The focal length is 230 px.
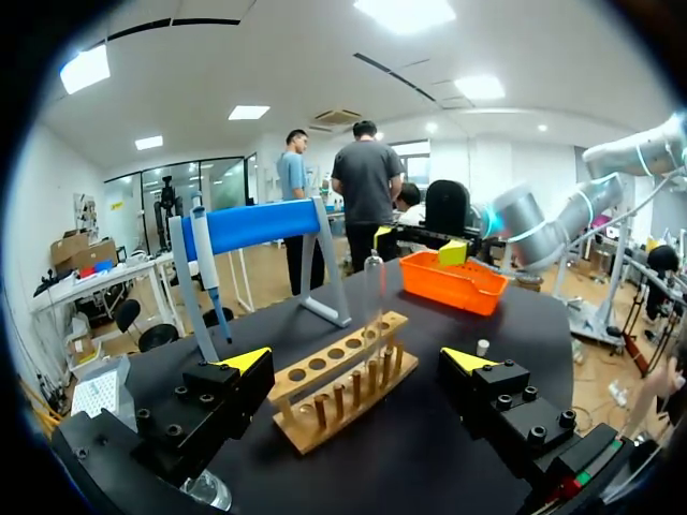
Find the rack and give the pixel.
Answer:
(338, 380)

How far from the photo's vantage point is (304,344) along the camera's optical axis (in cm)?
42.1

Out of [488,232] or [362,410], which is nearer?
[362,410]

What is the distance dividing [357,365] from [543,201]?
5.212 meters

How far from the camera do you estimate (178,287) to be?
2616mm

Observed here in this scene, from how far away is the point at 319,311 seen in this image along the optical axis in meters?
0.530

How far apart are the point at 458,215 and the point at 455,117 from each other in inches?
166.44

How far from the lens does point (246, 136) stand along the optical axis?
13.310 ft

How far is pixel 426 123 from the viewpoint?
3.725m

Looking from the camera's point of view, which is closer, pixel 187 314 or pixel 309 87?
pixel 187 314

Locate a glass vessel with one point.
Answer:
[205,488]

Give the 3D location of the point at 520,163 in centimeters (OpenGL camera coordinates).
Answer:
(348.2, 222.4, -350.3)

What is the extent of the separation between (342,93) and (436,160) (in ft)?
10.402

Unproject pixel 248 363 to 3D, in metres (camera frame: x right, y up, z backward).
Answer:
(-0.045, -0.040, -0.083)

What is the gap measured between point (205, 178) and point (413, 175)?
5370 millimetres

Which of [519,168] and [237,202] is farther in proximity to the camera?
[237,202]

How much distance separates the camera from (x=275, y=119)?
340.4 centimetres

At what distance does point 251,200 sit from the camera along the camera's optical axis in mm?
5441

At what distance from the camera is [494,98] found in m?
2.170
